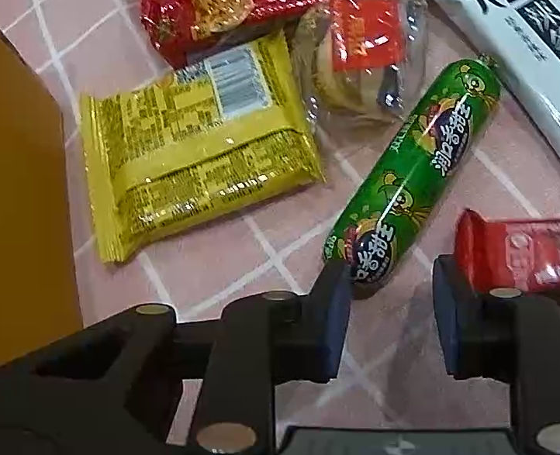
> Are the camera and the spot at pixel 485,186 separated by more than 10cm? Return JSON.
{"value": true}
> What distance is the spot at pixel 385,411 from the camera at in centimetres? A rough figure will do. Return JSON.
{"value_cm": 17}
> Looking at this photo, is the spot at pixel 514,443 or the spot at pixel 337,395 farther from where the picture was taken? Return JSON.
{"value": "spot at pixel 337,395"}
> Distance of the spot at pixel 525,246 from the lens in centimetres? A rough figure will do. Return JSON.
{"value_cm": 16}
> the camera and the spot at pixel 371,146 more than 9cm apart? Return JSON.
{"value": true}
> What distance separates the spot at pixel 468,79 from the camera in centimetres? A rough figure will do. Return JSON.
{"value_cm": 18}
